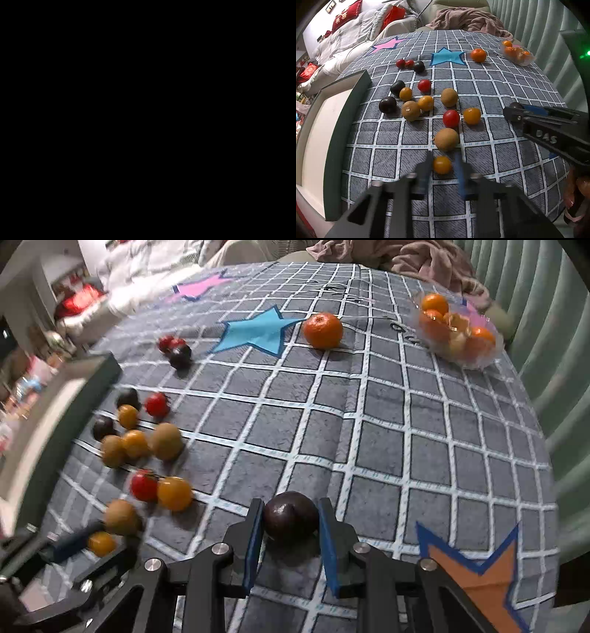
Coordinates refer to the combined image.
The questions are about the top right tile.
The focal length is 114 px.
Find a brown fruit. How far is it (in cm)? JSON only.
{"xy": [447, 139], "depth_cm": 11.8}
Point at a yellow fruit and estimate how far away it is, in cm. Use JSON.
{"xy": [442, 164], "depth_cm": 10.4}
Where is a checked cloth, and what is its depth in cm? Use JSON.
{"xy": [480, 88], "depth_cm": 18.9}
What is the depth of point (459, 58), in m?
0.247
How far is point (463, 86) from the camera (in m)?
0.191
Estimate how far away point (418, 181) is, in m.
0.076
